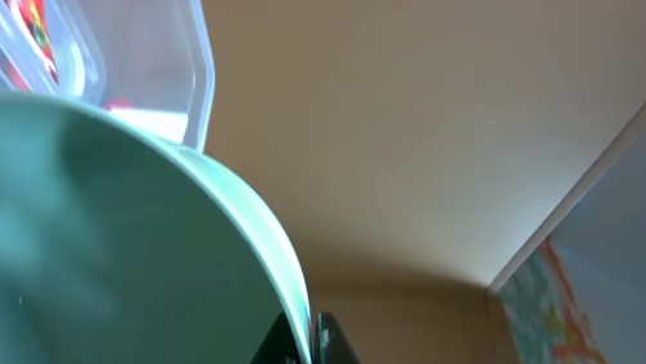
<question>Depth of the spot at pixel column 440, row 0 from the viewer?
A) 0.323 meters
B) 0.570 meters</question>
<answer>B</answer>
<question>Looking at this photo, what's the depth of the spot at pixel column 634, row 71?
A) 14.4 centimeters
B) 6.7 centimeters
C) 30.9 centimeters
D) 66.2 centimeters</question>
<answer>D</answer>
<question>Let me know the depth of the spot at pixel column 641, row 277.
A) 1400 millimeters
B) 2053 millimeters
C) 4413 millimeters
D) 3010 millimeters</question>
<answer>B</answer>
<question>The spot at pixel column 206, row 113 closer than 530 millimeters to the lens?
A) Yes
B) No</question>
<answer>A</answer>
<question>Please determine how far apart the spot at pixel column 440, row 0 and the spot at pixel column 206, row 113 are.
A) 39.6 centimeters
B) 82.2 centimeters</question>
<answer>A</answer>
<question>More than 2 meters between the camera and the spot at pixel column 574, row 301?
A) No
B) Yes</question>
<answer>B</answer>
